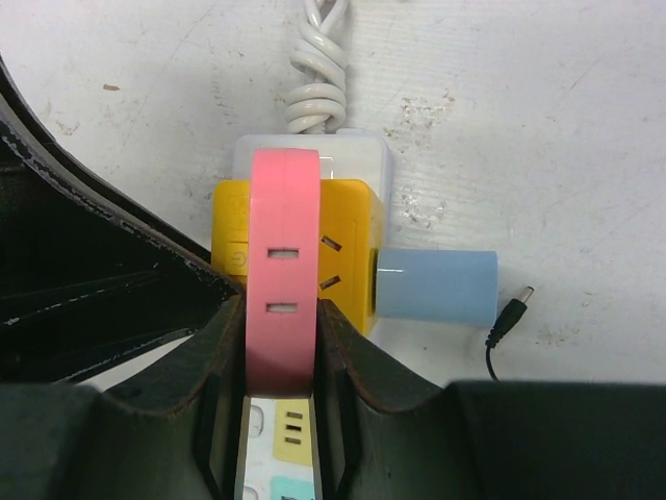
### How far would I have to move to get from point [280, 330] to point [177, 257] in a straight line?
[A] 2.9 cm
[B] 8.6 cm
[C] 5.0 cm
C

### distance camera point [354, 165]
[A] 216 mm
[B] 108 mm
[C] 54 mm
A

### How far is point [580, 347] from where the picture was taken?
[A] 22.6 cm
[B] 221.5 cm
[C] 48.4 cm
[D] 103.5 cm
A

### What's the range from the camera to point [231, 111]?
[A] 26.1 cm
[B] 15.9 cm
A

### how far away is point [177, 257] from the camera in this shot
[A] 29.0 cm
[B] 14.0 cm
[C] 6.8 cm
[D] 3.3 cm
B

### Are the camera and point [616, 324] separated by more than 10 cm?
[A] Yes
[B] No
A

